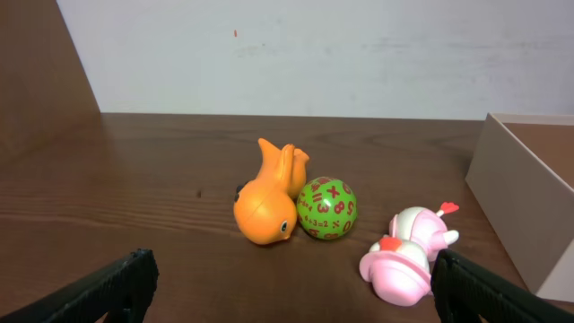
Is the orange toy at 264,207 to the left of the tool center point of the end effector? True or false?
True
The orange toy at 264,207: which way does the pink-and-white toy at 393,267 have to move to get there, right or left?
left
Do your fingertips sit right of the green ball at 326,200? True or false?
False
With this view, which vertical direction should the gripper go to line up with the pink-and-white toy at 393,267?
down
is the green ball at 326,200 down or up from the pink-and-white toy at 393,267 in the photo? one word answer
up
